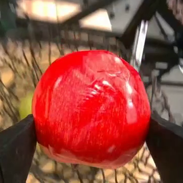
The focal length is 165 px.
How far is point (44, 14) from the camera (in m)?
0.489
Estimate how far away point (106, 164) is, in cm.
9.6
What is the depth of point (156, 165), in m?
0.086
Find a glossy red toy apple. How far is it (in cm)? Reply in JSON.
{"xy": [92, 107], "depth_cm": 8.8}
